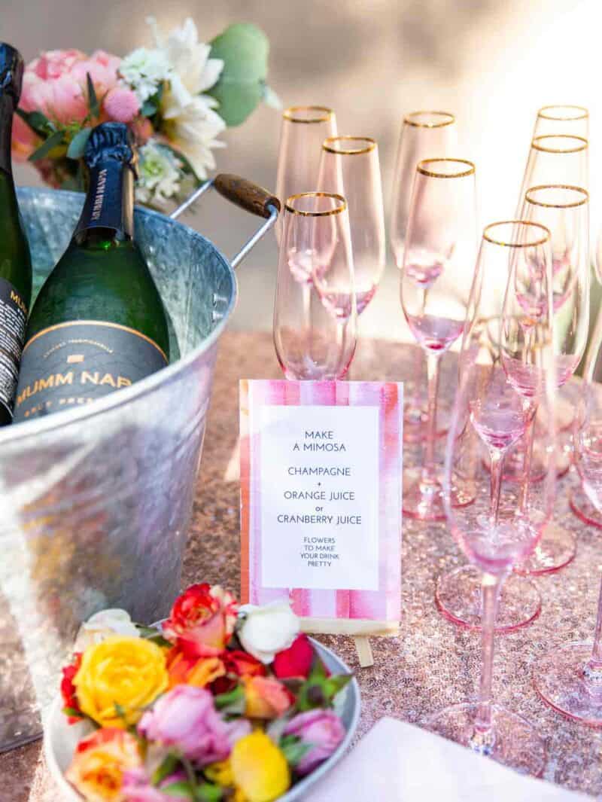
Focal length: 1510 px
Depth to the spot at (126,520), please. Approx. 0.78 meters.
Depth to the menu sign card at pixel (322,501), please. Approx. 0.86 meters.
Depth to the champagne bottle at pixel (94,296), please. Approx. 0.98 meters.
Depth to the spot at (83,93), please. Approx. 1.06 meters.
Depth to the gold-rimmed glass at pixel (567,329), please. Approx. 0.93 meters.
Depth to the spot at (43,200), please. Approx. 1.00 meters.
